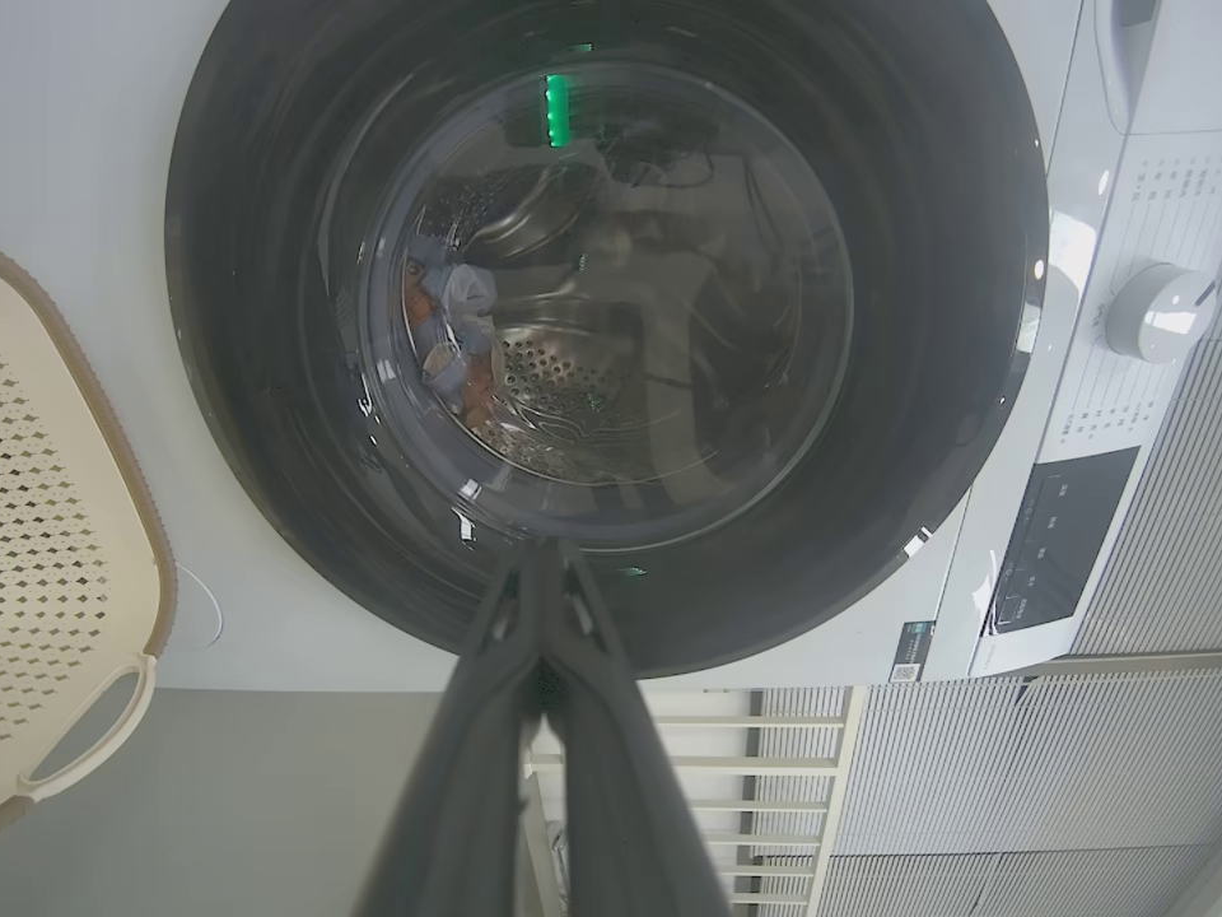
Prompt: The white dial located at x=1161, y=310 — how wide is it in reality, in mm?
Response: 51 millimetres.

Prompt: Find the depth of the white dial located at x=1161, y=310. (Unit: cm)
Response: 31.3 centimetres.

